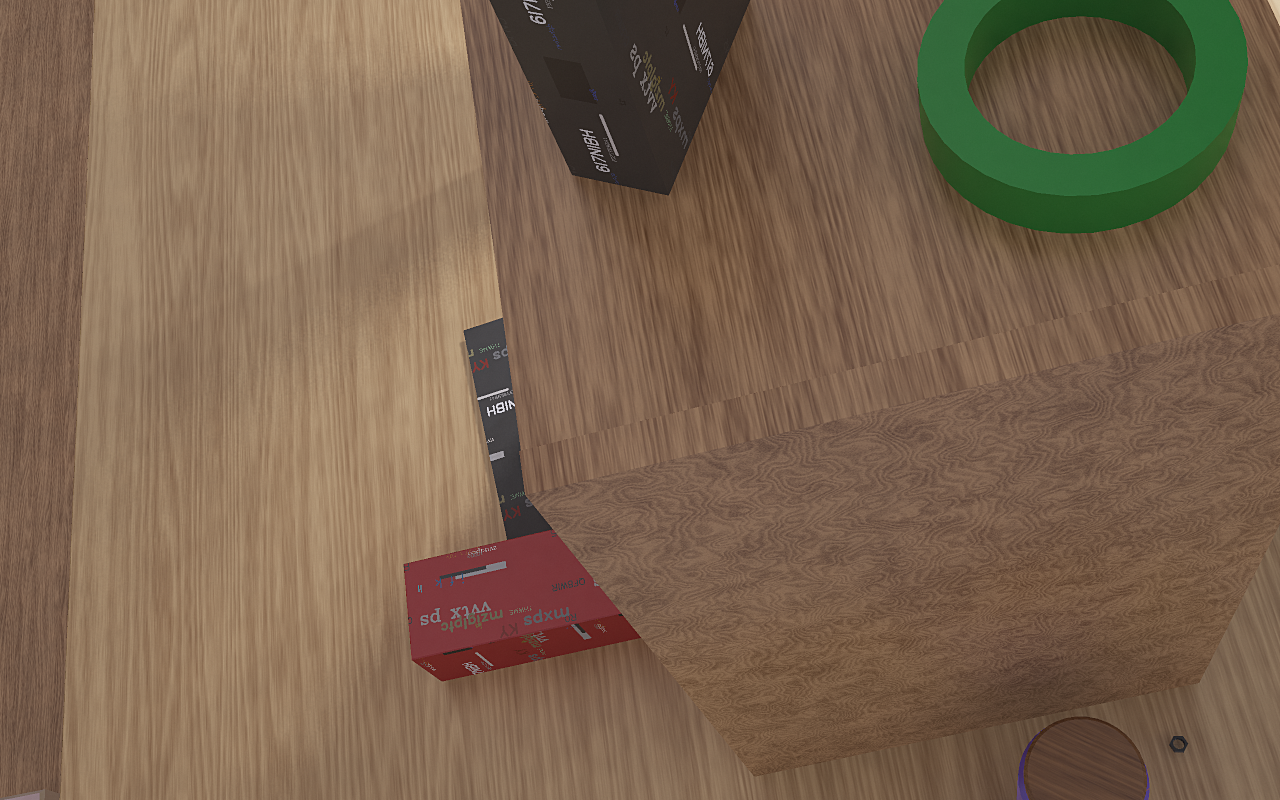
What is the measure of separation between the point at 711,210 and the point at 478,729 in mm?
595

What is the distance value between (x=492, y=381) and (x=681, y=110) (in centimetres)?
62.0

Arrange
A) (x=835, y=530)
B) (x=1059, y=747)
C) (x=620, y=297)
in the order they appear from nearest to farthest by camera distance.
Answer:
(x=620, y=297) → (x=835, y=530) → (x=1059, y=747)

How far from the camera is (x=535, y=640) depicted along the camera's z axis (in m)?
0.99

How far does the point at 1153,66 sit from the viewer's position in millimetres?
516

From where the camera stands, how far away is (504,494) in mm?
1085

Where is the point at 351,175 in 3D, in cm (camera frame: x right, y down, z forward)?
(-25.0, -19.5, 125.8)

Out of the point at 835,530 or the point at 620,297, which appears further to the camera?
the point at 835,530

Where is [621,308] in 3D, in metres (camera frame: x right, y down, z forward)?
(-0.007, -0.033, 0.523)

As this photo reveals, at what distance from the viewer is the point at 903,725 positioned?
90.4 centimetres

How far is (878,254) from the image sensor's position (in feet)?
1.67

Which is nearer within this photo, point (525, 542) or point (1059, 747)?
point (1059, 747)

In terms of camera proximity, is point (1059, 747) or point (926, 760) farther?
point (926, 760)

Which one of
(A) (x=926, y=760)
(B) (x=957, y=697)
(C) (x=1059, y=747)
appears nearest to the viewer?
(C) (x=1059, y=747)

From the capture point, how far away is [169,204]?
1290 millimetres

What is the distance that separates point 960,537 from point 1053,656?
239 mm

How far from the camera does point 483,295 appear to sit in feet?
3.86

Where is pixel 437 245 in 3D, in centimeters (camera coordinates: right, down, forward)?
(-16.9, -12.9, 120.7)

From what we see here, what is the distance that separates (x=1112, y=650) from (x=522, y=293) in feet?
1.51

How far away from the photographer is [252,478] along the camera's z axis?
1.15 metres

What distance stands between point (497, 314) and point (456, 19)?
0.31m

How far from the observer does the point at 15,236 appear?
2332 mm

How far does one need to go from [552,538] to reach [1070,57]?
1.871 feet
